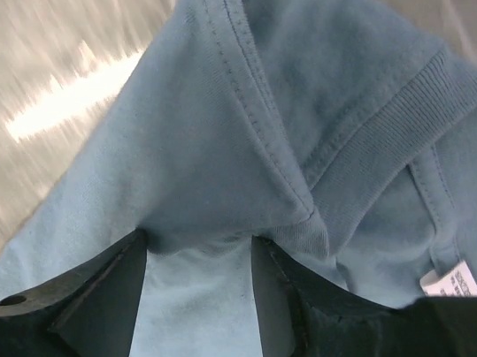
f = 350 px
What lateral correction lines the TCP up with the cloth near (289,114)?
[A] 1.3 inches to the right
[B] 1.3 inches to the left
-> A
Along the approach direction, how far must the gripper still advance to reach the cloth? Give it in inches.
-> 0.9 inches
